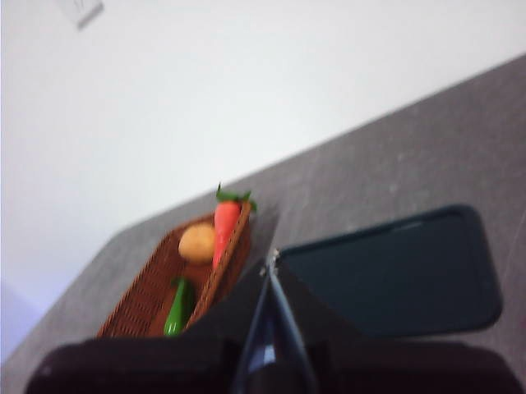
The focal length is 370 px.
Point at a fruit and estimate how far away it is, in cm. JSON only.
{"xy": [198, 243], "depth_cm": 57.9}
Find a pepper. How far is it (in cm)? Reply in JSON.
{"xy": [177, 308], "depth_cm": 49.2}
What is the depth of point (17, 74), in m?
0.862
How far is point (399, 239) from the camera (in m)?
0.433
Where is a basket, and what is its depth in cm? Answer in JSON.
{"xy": [144, 300], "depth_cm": 56.9}
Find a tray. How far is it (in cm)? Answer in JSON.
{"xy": [394, 272], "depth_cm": 39.7}
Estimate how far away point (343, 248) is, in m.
0.477
